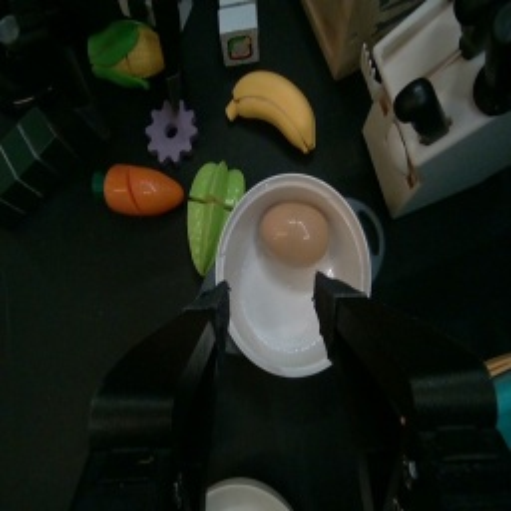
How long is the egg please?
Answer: roughly 55 mm
